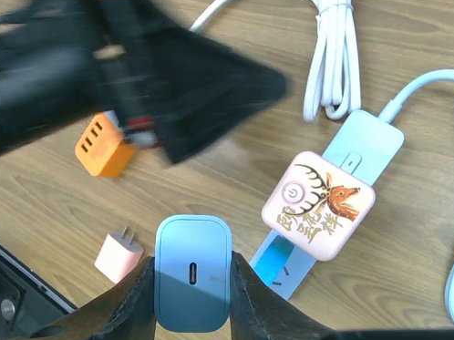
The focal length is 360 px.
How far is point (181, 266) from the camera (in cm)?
12.9
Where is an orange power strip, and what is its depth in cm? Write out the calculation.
Pixel: (102, 149)
Opposite edges: (85, 130), (122, 170)
Size in pixels = sqrt((122 - 85)^2 + (170 - 130)^2) = 54 px
True size: about 6.0 cm
Depth = focal length * true size / size in pixels = 360 * 6.0 / 54 = 40.0 cm
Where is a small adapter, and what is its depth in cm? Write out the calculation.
Pixel: (120, 253)
Opposite edges: (101, 271), (133, 238)
Size in pixels = sqrt((133 - 101)^2 + (271 - 238)^2) = 46 px
True size: about 5.0 cm
Depth = focal length * true size / size in pixels = 360 * 5.0 / 46 = 39.1 cm
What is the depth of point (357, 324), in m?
0.30
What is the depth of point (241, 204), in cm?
34.6
